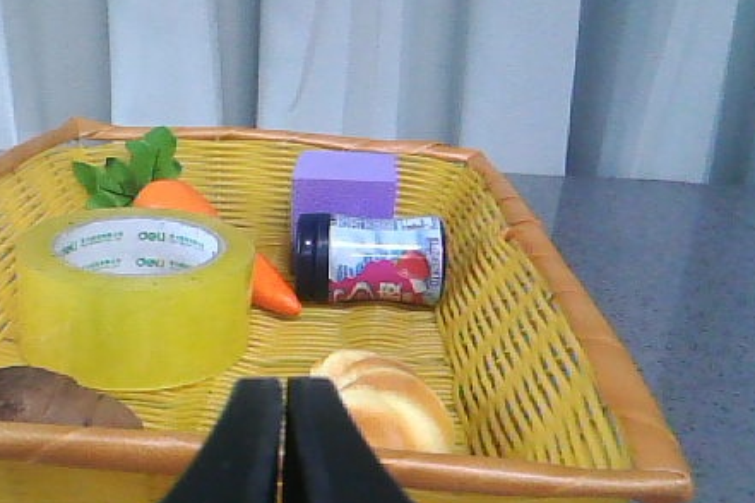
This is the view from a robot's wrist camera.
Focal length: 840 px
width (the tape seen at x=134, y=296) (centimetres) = 10.2
